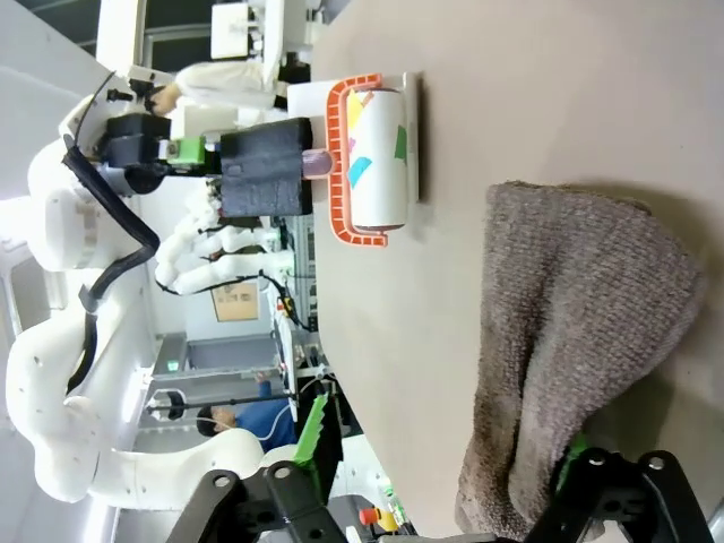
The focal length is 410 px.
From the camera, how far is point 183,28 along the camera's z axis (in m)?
4.285

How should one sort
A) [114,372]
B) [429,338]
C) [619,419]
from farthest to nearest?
[114,372] → [429,338] → [619,419]

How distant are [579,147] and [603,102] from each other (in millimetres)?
25

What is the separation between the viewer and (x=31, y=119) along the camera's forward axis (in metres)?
2.193

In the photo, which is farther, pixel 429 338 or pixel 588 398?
pixel 429 338

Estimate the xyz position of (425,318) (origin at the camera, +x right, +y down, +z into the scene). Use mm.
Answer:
(58, 28, 335)

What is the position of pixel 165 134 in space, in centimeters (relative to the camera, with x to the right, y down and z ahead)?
(-19.1, -15.1, 36.8)

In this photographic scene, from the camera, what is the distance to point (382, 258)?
0.424 meters

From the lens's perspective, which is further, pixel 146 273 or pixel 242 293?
pixel 146 273

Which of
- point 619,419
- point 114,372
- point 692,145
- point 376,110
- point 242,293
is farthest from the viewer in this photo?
point 114,372

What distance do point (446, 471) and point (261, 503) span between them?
269 mm

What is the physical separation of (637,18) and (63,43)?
415.3 cm

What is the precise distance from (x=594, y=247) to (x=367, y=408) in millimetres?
472

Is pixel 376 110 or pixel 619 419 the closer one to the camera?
pixel 619 419

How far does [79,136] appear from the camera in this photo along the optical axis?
324 millimetres

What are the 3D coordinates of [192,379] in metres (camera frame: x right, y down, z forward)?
(-1.894, 1.111, 4.468)

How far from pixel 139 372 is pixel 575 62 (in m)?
5.167

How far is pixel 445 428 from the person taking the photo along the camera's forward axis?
0.314 meters

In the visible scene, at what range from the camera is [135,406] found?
4.039m

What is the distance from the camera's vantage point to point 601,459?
0.089 metres

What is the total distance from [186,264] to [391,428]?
190.8cm

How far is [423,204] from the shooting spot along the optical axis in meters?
0.319

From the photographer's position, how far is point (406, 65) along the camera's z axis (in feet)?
1.029
